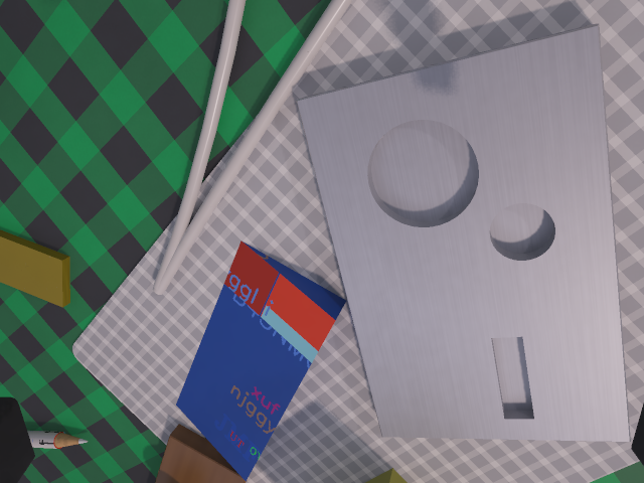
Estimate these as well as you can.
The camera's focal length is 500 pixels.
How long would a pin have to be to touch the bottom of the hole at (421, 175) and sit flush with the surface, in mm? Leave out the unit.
6
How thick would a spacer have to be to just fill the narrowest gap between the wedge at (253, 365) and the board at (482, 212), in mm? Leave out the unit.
4
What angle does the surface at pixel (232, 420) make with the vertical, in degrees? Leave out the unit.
72
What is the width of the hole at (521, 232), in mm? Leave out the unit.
21
